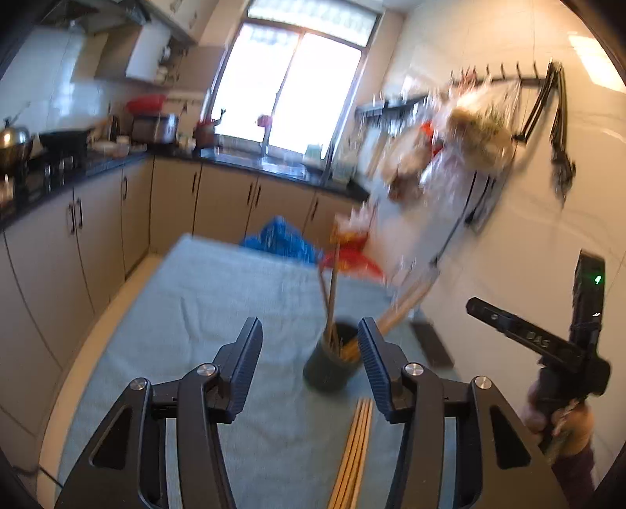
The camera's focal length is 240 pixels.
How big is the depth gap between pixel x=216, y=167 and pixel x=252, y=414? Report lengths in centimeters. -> 103.5
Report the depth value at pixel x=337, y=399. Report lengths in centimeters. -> 33.6
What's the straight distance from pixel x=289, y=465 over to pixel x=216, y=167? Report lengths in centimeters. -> 147.0
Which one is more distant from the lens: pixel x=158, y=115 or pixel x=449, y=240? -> pixel x=158, y=115
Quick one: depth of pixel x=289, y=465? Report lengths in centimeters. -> 21.9
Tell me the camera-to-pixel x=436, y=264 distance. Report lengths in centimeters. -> 78.9
